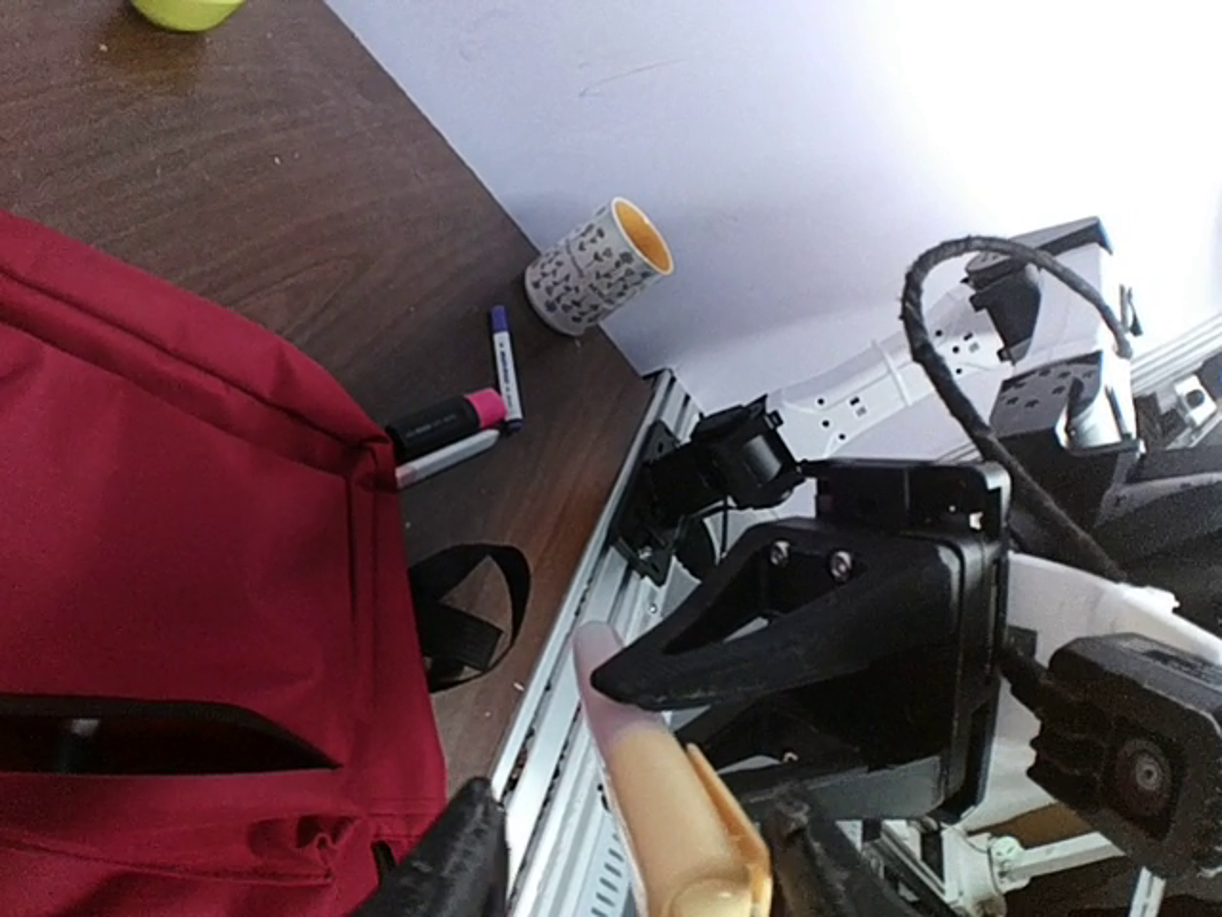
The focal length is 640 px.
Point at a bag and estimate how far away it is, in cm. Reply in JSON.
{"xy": [218, 734], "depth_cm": 17.4}
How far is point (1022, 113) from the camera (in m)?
0.507
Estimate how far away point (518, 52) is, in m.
0.592
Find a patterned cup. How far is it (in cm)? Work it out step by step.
Location: (613, 256)
Opposite edges: (571, 233), (621, 305)
Span in the image = √((621 - 571)² + (305 - 233)²) = 88 px
Real span ≈ 8.1 cm
Depth = focal length · real span / span in the image = 640 · 8.1 / 88 = 58.9 cm
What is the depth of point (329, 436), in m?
0.295
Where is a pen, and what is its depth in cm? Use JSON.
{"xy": [506, 373], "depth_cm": 50.0}
